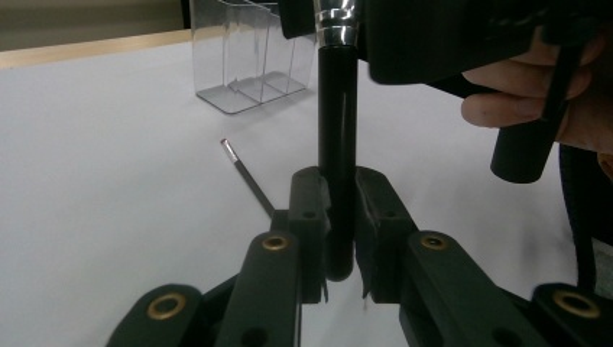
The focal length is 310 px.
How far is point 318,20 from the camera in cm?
8.4

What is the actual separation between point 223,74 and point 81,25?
1415mm

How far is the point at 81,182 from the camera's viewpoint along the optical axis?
8.19 inches

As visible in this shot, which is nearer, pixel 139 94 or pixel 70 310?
pixel 70 310

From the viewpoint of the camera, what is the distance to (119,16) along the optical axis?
1.38 metres

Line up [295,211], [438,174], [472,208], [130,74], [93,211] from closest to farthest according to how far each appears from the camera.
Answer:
[295,211] → [93,211] → [472,208] → [438,174] → [130,74]

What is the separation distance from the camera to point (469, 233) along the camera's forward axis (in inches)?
9.48

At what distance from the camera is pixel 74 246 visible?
0.17 m

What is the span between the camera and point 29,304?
0.15 m

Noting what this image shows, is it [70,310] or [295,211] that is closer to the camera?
[295,211]

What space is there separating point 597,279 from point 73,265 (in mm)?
342

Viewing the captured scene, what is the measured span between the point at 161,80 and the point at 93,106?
78mm

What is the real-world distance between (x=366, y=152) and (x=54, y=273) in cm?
24.4

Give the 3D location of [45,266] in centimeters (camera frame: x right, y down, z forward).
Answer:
(-13.5, 4.8, 16.1)

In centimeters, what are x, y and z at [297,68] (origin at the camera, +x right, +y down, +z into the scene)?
(-1.1, -11.7, 34.8)

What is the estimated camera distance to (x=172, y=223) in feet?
0.65

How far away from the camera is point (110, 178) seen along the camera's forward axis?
216mm

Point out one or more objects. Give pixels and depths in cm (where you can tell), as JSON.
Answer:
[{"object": "clear container", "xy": [247, 49]}, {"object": "thin dark stick", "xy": [247, 174], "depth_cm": 24.0}]
